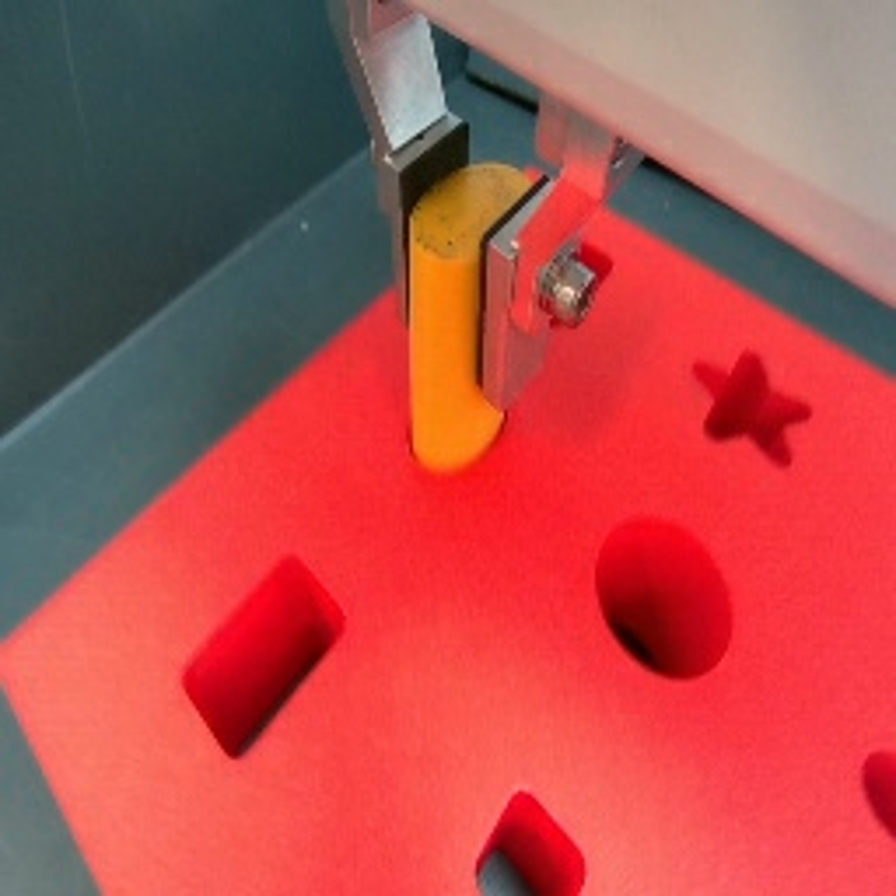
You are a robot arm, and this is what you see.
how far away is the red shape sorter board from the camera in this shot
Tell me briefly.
The distance between the lens and the red shape sorter board is 6.9in.
